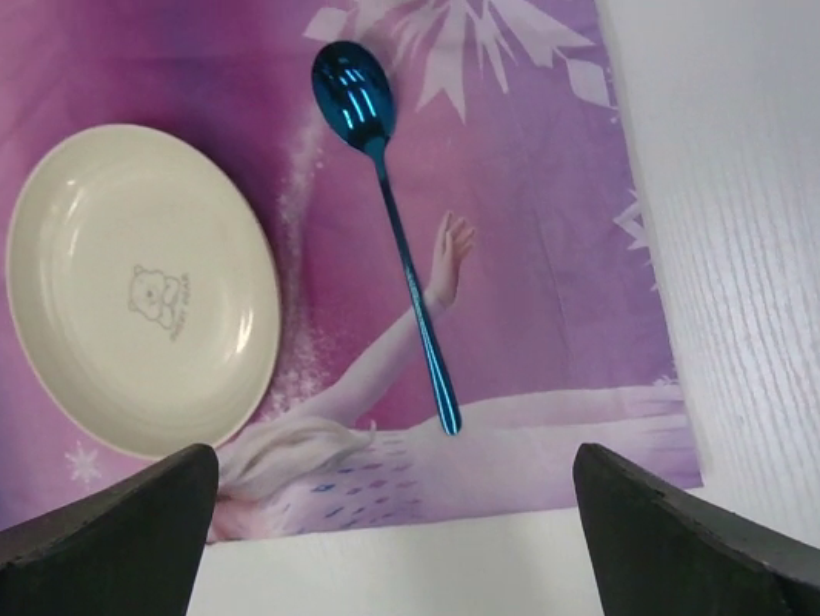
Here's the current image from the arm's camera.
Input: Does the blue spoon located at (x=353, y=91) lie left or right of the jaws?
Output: Left
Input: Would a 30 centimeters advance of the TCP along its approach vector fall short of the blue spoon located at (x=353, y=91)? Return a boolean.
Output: False
